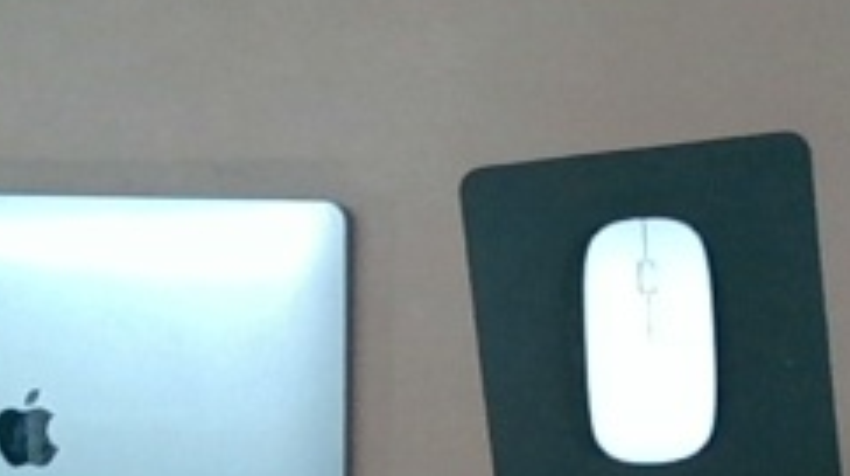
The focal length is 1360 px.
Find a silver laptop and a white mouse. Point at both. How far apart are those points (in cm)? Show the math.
Silver laptop: pixel (8, 418), depth ≈ 63.7 cm
White mouse: pixel (652, 341), depth ≈ 61.8 cm
Difference in the image plane ≈ 30.4 cm
Depth difference = 63.7 − 61.8 = 1.9 cm
Straight-line distance = √(difference in the image plane² + depth difference²) = √(30.4² + 1.9²) = 30.5 cm
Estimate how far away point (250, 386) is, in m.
0.63
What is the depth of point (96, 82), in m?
0.63
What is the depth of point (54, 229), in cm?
62.8
